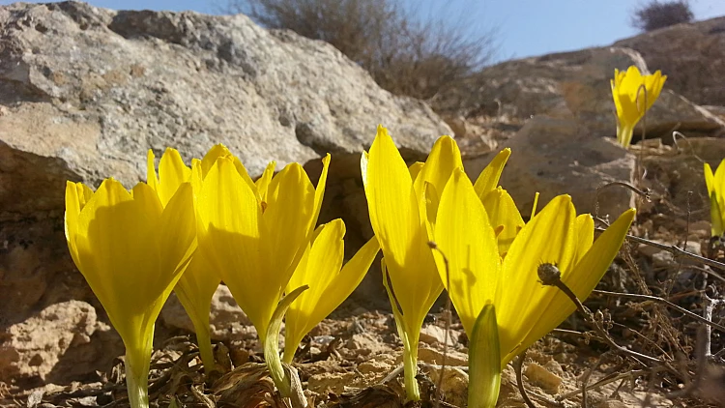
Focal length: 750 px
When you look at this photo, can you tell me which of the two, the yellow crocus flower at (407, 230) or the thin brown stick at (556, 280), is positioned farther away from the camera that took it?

yellow crocus flower

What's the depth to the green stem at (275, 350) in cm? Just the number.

27.3

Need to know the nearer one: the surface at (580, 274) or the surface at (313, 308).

surface at (580, 274)

